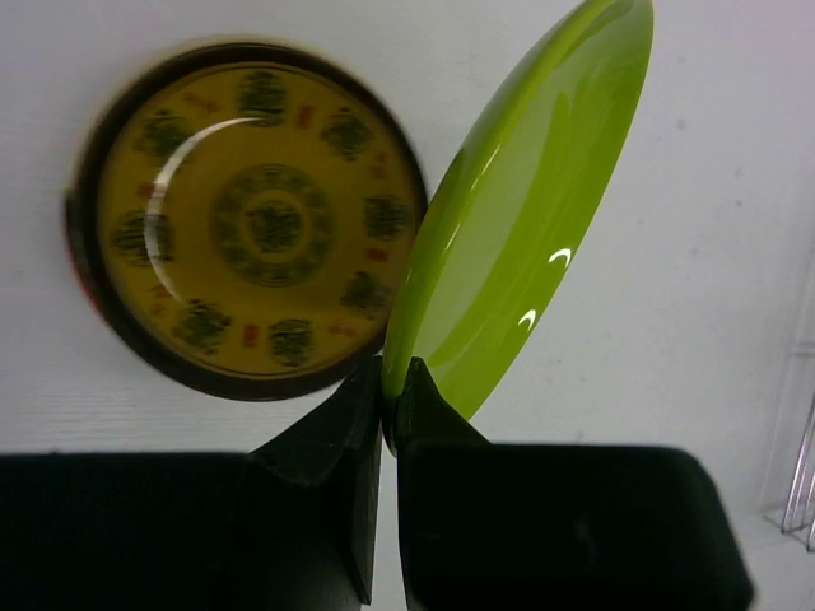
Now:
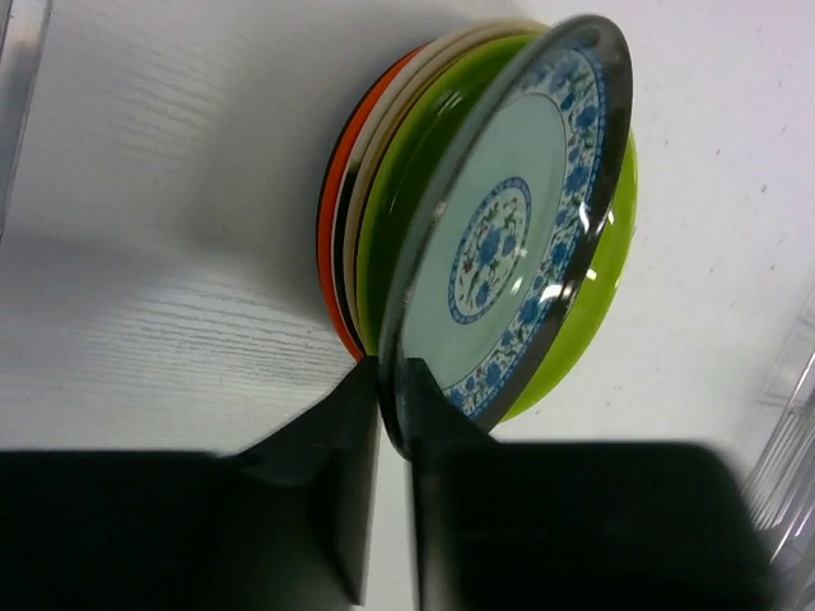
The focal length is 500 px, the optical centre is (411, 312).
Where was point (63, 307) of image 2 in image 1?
out of view
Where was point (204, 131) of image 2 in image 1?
out of view
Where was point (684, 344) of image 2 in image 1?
[637, 303]
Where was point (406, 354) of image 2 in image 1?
moved
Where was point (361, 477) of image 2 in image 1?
on the gripper
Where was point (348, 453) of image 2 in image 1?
on the gripper
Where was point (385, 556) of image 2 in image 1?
hidden
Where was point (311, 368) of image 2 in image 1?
[149, 383]
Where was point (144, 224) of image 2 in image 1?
out of view
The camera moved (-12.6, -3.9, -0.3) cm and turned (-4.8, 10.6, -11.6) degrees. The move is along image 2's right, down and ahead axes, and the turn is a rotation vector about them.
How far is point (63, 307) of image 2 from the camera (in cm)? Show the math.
Match in image 1: out of view, so can't triangulate
Depth by eye ≈ 15.3 cm
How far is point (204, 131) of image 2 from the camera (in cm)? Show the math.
Match in image 1: out of view, so can't triangulate
Depth by eye ≈ 15.9 cm
